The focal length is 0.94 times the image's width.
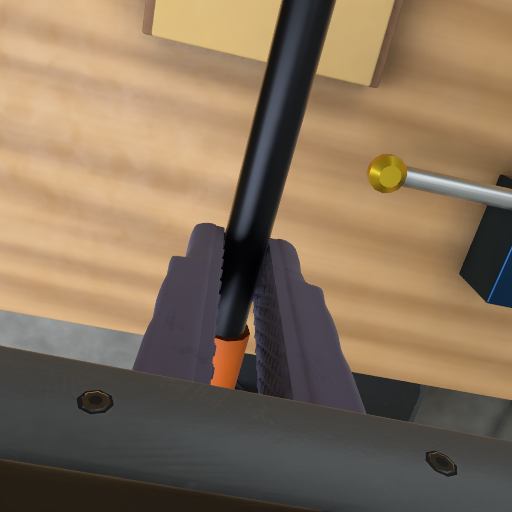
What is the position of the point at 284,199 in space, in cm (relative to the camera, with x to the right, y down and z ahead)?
(2.6, -5.1, 43.6)

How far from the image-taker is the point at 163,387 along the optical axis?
0.072m

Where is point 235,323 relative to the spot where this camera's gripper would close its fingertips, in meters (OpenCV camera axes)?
(-0.001, 0.023, -0.006)

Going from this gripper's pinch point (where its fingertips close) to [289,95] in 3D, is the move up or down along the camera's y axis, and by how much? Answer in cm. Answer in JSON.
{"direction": "up", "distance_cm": 5.1}

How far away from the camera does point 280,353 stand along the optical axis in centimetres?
11.3

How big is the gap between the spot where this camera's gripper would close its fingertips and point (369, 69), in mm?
238

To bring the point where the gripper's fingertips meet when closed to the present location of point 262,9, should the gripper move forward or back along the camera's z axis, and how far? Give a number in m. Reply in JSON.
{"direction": "forward", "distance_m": 0.156}

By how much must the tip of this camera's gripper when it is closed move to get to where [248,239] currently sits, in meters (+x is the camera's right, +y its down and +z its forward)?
(0.004, -0.007, -0.019)

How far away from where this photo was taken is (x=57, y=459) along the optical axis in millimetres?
56

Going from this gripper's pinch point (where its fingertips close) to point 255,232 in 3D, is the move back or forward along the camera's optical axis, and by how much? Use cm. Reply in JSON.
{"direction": "back", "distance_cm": 2.0}

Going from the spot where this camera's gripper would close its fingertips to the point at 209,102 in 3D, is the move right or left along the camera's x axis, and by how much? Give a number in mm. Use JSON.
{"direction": "left", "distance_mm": 32}

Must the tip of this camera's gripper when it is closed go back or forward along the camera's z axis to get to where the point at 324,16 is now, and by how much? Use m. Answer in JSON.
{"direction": "back", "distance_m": 0.043}

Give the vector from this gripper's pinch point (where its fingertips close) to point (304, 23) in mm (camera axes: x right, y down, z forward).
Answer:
(21, -69, -44)

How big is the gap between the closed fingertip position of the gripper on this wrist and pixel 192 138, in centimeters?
25.5

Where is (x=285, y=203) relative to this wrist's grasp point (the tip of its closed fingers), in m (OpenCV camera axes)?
(0.033, -0.049, 0.252)

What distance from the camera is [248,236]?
16.6 centimetres

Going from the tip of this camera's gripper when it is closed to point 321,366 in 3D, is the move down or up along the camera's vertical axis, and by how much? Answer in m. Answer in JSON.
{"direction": "down", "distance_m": 0.023}

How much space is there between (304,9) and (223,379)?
5.12 inches
